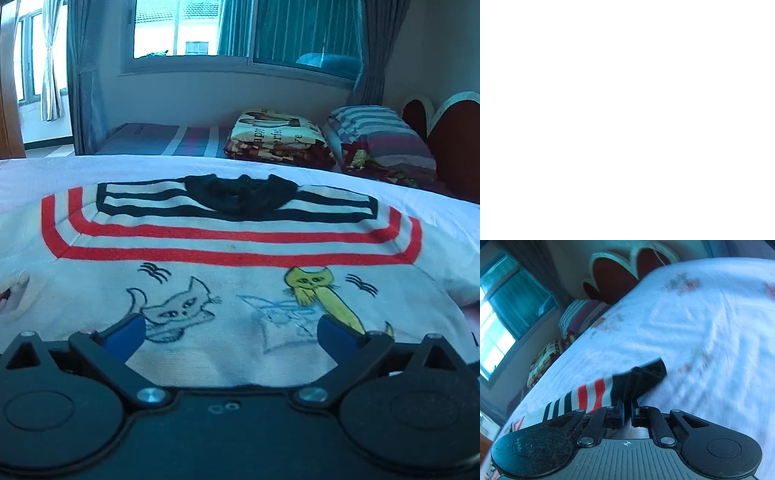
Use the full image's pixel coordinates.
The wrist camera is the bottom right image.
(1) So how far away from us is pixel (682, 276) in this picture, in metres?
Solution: It's about 0.274 m away.
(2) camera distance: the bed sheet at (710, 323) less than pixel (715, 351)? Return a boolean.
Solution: False
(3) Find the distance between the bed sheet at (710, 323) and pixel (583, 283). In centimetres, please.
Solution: ~181.1 cm
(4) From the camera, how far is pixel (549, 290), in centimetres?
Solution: About 126.5 cm.
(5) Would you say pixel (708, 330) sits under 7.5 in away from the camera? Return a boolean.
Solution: True
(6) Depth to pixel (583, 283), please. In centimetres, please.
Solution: 147.5 cm, roughly.
